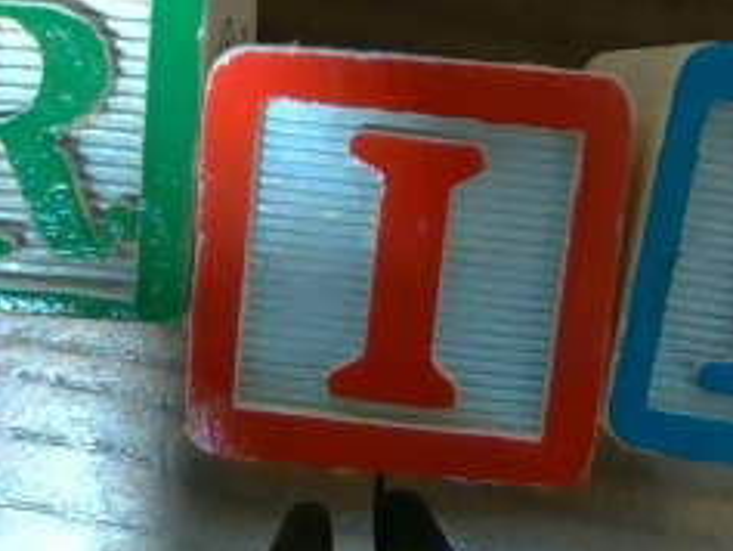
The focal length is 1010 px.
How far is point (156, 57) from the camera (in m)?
0.07
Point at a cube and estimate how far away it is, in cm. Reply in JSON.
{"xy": [4, 51], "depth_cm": 7.0}
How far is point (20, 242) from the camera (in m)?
0.07
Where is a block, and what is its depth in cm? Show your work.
Location: (415, 177)
Edge pixels: (388, 472), (424, 58)
Span in pixels = sqrt((424 - 388)**2 + (472 - 58)**2) = 416 px
Real span ~ 3.0 cm
Depth = focal length * real span / span in pixels = 1010 * 3.0 / 416 = 7.3 cm
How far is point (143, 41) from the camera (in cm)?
6.9
